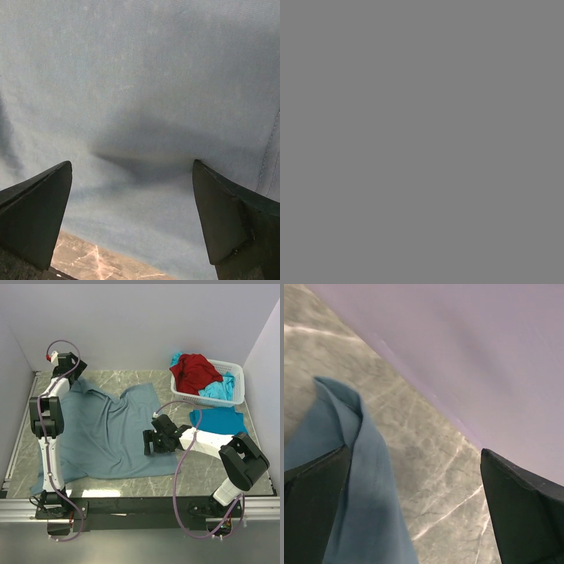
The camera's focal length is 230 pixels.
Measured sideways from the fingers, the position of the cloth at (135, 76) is 0.2 centimetres to the right.
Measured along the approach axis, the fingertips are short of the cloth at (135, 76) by 3.5 centimetres.
